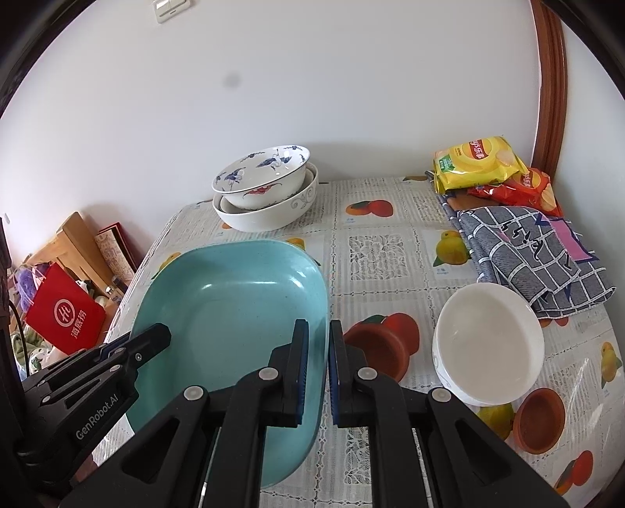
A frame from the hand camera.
> Is the distance from the camera to the spot at (359, 434) greater than the distance to the spot at (491, 230)? (Y/N)
N
> Tell me the distance from the camera to the spot at (203, 341). In centimeters, please.
The camera is 14.9 centimeters from the spot at (203, 341).
> distance camera the spot at (283, 131)
In centimeters, please.
43.6 centimeters, roughly.
> distance from camera to the spot at (357, 211)? In centimeters, please.
About 40.5 centimeters.
> depth from camera for the spot at (285, 135)
In centimeters, please.
I'd estimate 44.3 centimeters.
